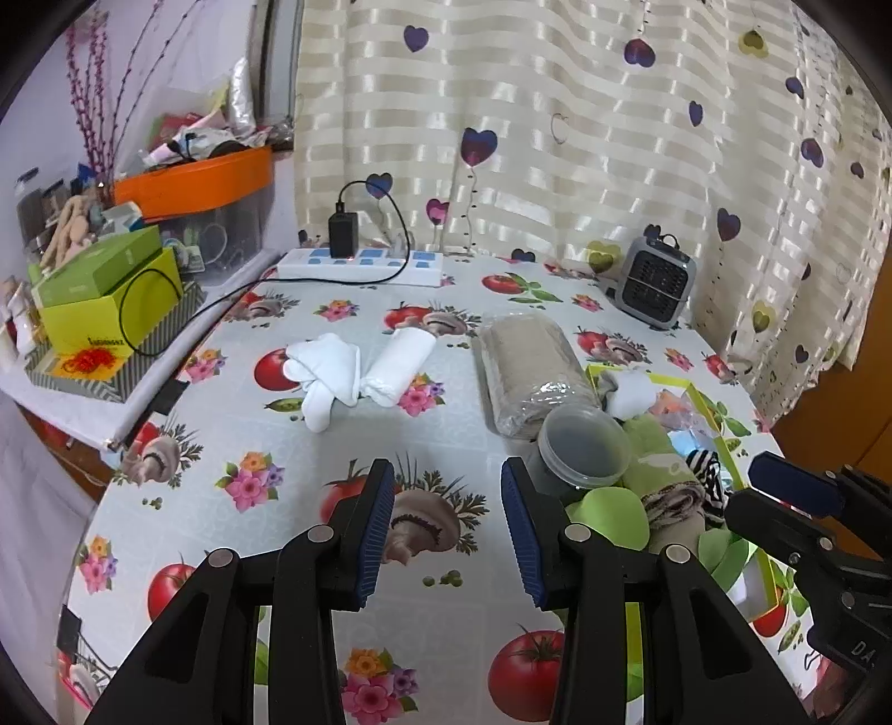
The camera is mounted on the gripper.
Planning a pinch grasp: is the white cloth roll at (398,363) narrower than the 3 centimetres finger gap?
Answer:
No.
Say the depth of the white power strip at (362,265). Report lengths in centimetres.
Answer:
Approx. 47.0 centimetres.
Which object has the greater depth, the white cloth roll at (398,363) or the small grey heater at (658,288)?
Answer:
The small grey heater.
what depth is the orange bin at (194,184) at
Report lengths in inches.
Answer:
Approx. 12.9 inches.
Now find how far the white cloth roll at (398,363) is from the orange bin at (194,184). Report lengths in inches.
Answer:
Approx. 15.7 inches.
